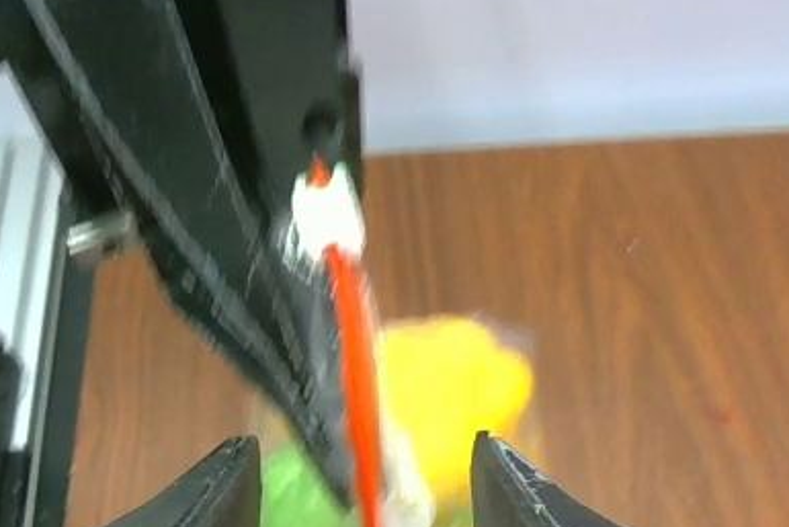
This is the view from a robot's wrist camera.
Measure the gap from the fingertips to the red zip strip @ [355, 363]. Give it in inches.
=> 0.9 inches
